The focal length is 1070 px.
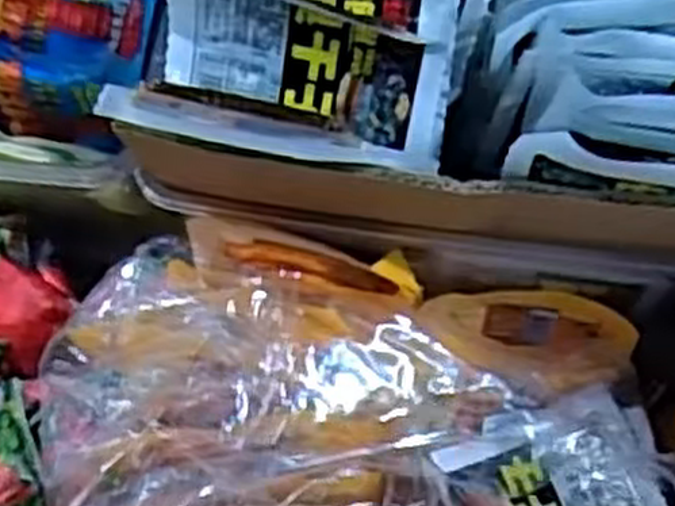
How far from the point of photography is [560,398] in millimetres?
574

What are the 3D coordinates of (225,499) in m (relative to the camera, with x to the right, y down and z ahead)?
(-0.048, 0.107, 0.455)

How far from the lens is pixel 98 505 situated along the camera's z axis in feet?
1.438

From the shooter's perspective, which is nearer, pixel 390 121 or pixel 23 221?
pixel 390 121

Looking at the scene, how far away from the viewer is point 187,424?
0.465 meters

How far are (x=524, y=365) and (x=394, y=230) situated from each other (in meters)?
0.121

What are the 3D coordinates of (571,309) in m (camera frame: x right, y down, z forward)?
(0.118, 0.029, 0.544)

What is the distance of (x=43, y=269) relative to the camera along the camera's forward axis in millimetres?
572

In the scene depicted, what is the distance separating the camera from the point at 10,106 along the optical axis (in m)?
0.561

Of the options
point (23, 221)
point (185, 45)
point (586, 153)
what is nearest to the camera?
point (586, 153)

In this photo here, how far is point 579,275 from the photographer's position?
1.725ft

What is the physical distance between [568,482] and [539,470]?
0.65 inches

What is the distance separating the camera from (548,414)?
574 millimetres

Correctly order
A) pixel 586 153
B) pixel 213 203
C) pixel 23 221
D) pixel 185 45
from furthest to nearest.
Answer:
1. pixel 23 221
2. pixel 213 203
3. pixel 185 45
4. pixel 586 153

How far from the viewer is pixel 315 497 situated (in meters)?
0.472

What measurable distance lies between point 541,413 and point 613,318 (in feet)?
0.230

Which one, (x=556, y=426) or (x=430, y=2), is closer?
(x=430, y=2)

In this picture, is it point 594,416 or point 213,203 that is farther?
point 594,416

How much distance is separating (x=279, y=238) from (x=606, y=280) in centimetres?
16.0

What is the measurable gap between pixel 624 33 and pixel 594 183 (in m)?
0.058

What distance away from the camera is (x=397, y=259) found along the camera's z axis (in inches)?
20.21

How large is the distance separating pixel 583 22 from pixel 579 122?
0.141 ft

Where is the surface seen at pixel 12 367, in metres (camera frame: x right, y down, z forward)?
(-0.169, 0.060, 0.549)
